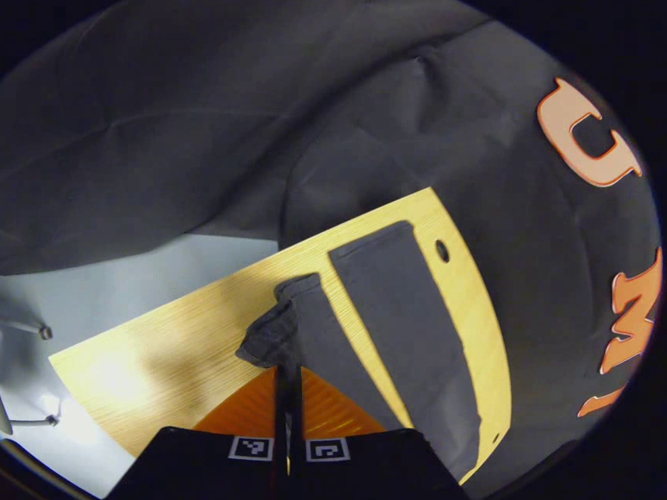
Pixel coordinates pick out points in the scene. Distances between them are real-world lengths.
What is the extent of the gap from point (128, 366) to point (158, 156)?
0.47 meters

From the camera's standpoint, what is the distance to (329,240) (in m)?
0.30

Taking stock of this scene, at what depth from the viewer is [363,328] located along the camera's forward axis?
0.28 m

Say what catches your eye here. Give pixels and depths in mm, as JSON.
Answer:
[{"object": "dark grey denim jeans", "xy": [406, 323], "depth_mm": 315}, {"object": "pale wooden tabletop", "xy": [165, 362], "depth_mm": 155}]

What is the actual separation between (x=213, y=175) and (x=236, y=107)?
0.24 meters

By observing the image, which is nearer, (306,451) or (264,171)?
(306,451)

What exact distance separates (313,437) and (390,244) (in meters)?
0.31

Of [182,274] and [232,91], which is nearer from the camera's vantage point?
[232,91]

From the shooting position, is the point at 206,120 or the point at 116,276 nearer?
the point at 206,120

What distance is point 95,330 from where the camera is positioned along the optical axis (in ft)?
1.94

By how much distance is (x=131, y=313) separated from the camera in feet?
2.31

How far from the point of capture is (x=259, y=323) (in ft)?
0.69

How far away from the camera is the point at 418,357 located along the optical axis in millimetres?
303

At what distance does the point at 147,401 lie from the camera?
0.13m

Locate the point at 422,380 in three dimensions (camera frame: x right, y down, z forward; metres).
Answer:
(0.136, 0.201, 0.291)

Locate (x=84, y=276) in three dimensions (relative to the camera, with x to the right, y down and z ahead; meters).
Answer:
(-0.997, 0.102, 0.620)

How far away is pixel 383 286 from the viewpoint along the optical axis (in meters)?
0.32

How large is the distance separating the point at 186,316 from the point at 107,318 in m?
0.91
